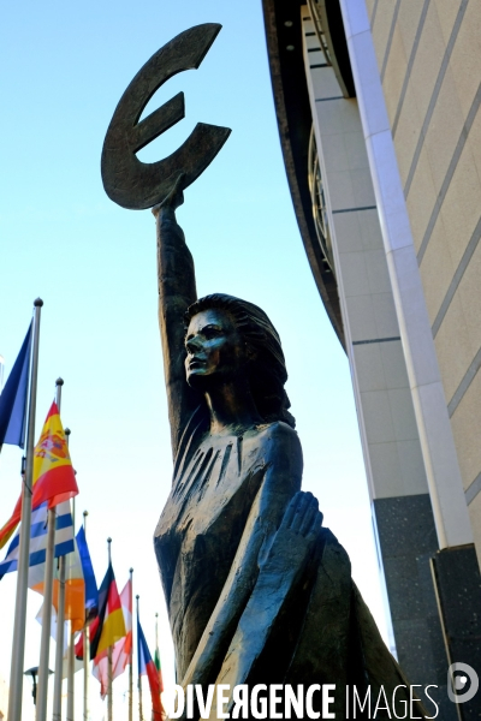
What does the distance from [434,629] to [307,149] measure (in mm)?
12828

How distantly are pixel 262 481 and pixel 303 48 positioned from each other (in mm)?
15575

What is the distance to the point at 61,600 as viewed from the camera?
473 inches

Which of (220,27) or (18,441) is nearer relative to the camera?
(220,27)

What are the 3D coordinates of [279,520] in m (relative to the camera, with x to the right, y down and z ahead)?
(0.14, 0.57, 2.76)

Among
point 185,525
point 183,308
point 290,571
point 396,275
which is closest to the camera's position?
point 290,571

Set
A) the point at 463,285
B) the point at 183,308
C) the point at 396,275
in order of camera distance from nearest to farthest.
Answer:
1. the point at 183,308
2. the point at 463,285
3. the point at 396,275

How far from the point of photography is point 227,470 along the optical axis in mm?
3086

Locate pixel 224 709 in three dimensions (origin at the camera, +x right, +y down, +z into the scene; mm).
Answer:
(-47, 1004, 2250)

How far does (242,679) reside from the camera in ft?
7.61

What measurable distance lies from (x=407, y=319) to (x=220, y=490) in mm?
6290

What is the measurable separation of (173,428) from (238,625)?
4.09 ft

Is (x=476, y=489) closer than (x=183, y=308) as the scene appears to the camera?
No

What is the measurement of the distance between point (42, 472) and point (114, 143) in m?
6.72

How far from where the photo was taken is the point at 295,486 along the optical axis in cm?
295

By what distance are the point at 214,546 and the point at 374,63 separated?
33.4 ft

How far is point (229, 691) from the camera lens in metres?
2.30

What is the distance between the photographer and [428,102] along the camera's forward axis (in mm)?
5004

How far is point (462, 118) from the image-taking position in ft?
14.6

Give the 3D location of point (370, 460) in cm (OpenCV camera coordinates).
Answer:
(187, 144, 1124)

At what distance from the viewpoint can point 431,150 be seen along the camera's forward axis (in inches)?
196

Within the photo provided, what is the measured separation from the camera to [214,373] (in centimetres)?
331
